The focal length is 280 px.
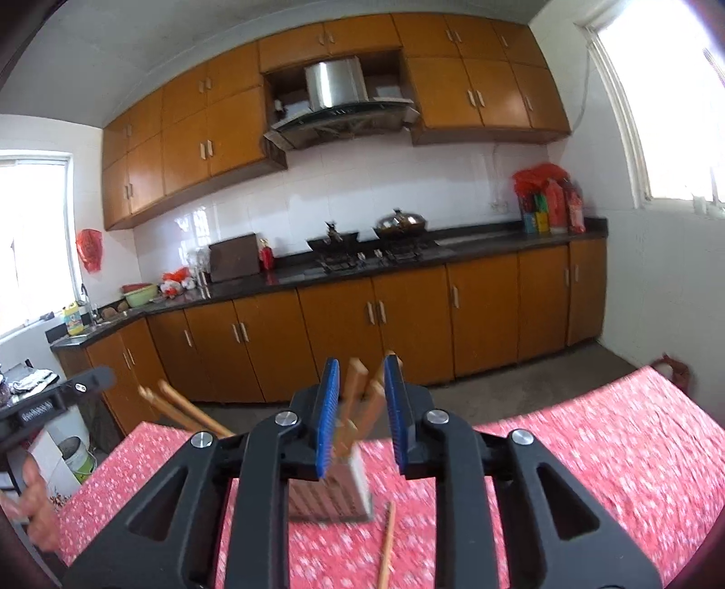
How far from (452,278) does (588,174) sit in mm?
1267

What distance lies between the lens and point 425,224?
1.505 metres

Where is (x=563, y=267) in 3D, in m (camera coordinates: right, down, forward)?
(1.159, -0.153, 1.302)

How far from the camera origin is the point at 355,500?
0.256m

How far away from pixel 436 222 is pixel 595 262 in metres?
1.122

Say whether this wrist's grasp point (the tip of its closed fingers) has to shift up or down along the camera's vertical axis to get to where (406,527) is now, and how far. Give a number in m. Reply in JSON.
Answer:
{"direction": "down", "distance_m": 0.250}

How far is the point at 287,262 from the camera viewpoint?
1.886m

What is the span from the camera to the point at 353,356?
1.463 meters

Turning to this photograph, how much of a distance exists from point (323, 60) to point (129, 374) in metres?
2.265

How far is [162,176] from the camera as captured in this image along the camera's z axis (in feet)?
4.685

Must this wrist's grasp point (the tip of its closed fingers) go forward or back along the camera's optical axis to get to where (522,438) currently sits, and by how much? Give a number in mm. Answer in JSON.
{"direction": "back", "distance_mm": 65}

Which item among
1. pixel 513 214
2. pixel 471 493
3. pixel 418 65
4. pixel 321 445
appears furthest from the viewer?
pixel 513 214

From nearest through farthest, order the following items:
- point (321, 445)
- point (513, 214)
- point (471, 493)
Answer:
1. point (471, 493)
2. point (321, 445)
3. point (513, 214)

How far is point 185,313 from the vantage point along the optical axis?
4.700 ft

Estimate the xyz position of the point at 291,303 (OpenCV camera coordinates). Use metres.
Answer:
(-0.362, 0.044, 1.396)

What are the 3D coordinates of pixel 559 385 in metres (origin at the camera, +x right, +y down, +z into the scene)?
(1.090, 0.504, 1.207)

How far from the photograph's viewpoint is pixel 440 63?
1.226m

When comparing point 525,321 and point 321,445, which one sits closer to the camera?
point 321,445

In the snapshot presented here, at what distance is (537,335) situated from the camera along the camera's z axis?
1412 mm

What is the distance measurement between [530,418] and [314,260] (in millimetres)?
1675

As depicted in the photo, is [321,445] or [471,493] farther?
[321,445]

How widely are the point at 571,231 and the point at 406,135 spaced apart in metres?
1.268

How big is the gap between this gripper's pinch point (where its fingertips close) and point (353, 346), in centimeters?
134.0

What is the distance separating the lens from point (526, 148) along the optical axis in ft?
5.425

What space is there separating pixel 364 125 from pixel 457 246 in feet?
3.052

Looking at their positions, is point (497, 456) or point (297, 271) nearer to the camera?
point (497, 456)

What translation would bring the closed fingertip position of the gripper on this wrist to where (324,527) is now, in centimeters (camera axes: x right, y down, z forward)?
(-5.0, 26.4, 13.7)
